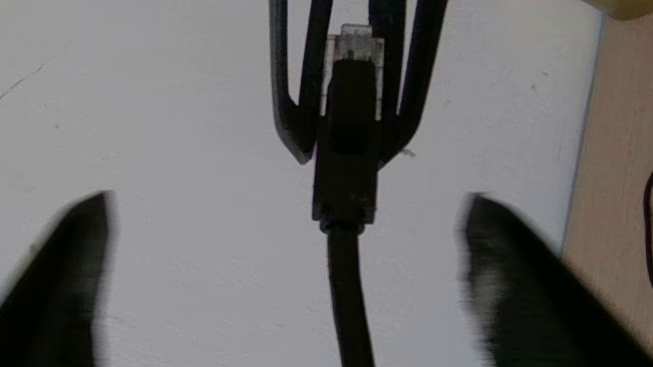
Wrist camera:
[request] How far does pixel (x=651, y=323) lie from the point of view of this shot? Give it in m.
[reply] roughly 0.369 m
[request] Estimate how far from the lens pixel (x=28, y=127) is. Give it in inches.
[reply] roughly 14.3 in
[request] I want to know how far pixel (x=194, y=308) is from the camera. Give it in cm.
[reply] roughly 36.2 cm
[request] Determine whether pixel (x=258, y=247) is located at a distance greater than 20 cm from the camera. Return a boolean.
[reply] true
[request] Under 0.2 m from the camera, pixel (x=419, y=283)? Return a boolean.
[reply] false
